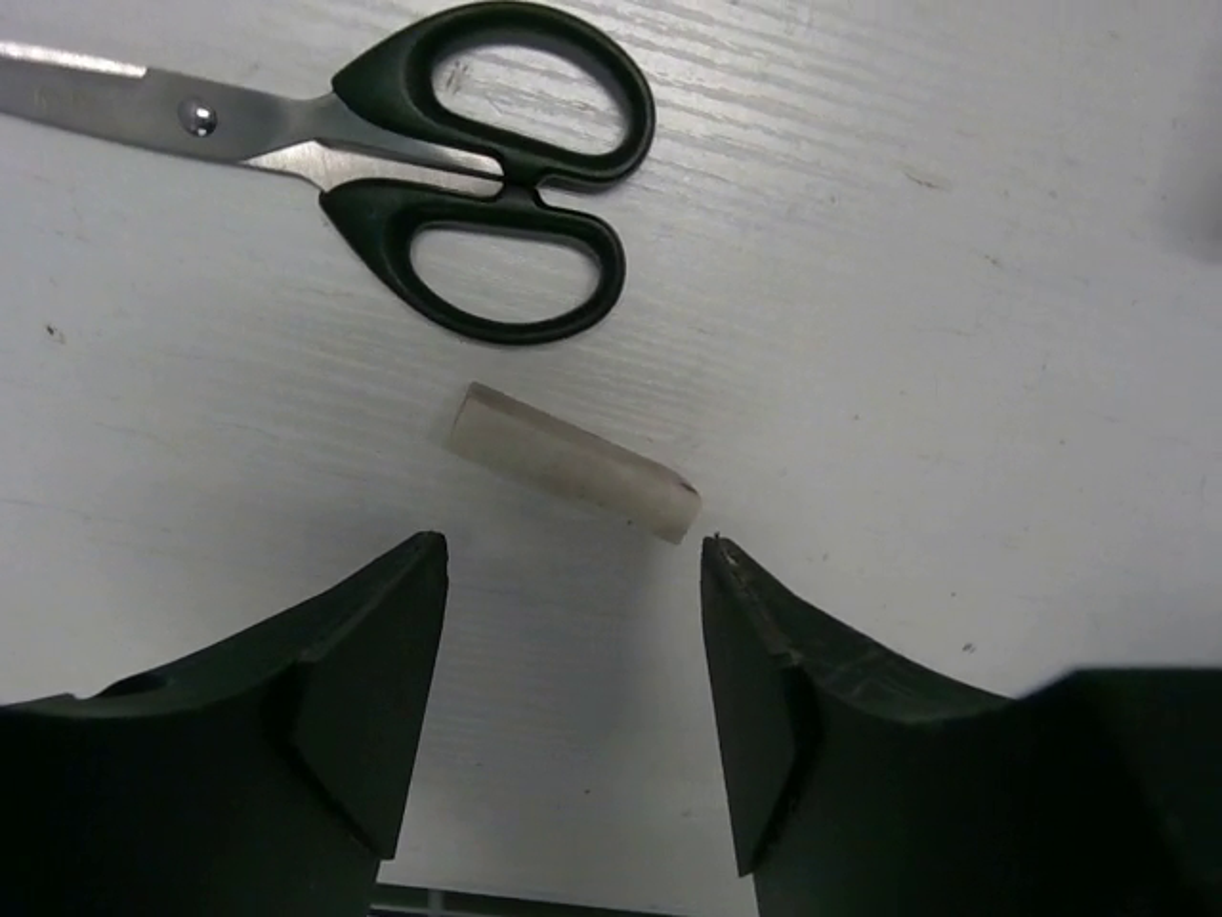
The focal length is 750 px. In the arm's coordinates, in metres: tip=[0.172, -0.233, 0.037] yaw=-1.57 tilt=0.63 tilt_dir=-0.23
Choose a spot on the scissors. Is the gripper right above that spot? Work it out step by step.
Scissors: pixel (478, 172)
Where the gripper would land: (554, 503)
Offset right in the picture ≈ -0.014 m
Offset up in the picture ≈ 0.073 m
Picture right, in the arm's axes = (cos(yaw), sin(yaw)) = (cos(-1.57), sin(-1.57)) = (0.001, -1.000)
Picture up, in the arm's axes = (-sin(yaw), cos(yaw)) = (1.000, 0.001)
Move = offset right × picture right + offset up × picture up = -0.014 × (0.001, -1.000) + 0.073 × (1.000, 0.001) = (0.073, 0.014) m
Goal = tip + move = (0.172, -0.233) + (0.073, 0.014) = (0.245, -0.219) m
Length of the move = √(0.073² + 0.014²) = 0.074 m
Lined up (within 0.02 m)? 0.074 ≥ 0.02, so no
